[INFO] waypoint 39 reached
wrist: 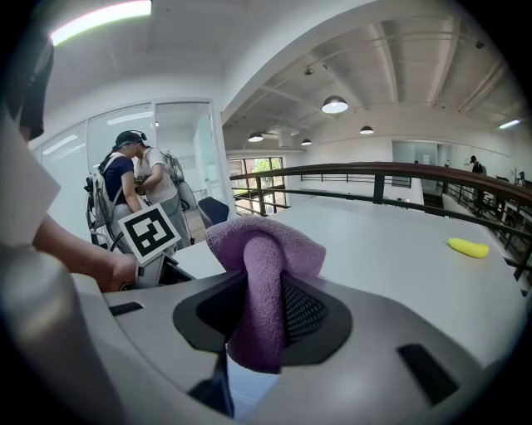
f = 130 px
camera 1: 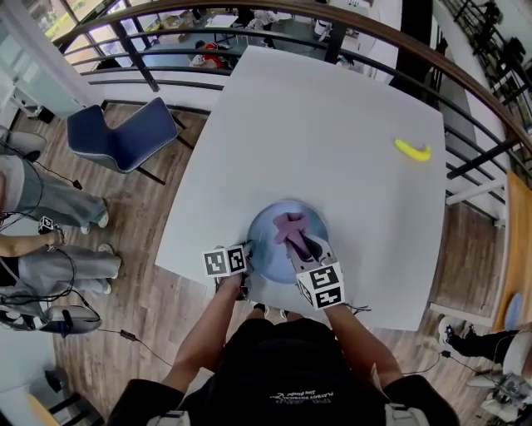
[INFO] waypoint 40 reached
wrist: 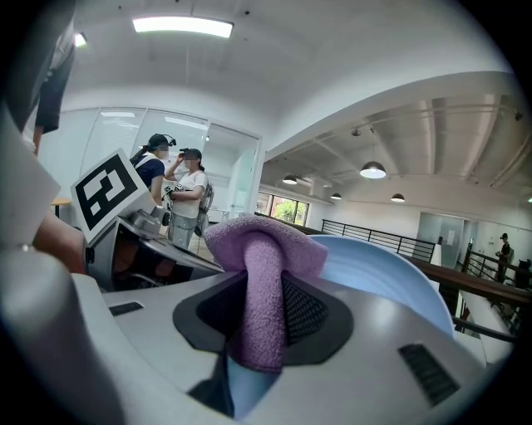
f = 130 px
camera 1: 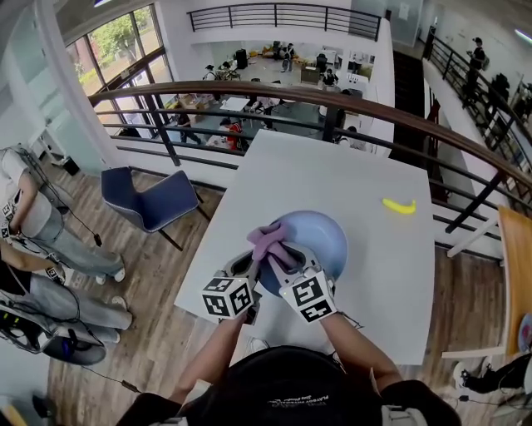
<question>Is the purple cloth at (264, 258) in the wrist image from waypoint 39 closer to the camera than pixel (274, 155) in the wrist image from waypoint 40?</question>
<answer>yes</answer>
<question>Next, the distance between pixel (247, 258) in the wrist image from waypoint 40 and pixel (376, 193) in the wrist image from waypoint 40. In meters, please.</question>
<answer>6.90</answer>
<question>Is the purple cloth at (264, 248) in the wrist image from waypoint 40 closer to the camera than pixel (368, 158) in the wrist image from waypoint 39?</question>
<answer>yes</answer>
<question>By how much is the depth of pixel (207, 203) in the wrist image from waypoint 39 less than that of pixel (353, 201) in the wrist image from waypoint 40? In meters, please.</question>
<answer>4.63</answer>
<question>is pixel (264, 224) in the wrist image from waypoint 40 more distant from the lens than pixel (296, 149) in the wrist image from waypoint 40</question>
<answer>no</answer>
